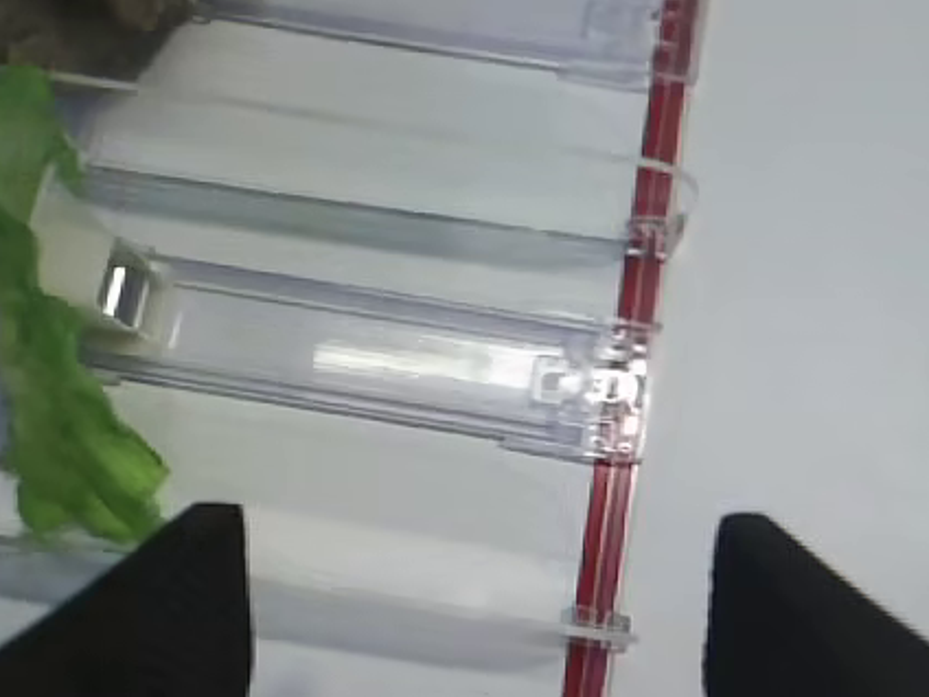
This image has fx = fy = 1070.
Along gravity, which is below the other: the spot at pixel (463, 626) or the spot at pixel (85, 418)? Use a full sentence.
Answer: Of the spot at pixel (463, 626) and the spot at pixel (85, 418), the spot at pixel (463, 626) is lower.
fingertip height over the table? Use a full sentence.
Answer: The tool tip's height over the table is 157 mm.
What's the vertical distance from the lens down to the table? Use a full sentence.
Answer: The lens's height over the table is 282 mm.
